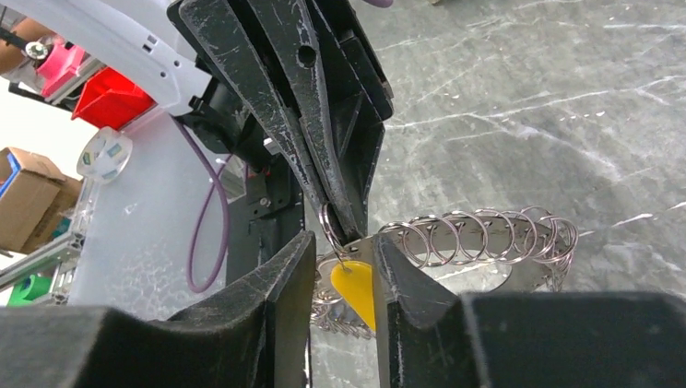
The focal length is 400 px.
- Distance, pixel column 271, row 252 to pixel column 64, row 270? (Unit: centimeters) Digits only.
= 51.4
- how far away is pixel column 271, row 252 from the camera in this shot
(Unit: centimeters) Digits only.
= 48.0
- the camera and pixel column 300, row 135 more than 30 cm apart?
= nope
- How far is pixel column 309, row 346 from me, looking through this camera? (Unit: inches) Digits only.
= 15.8
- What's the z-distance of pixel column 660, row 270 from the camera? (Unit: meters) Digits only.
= 0.271
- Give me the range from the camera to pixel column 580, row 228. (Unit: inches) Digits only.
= 12.3
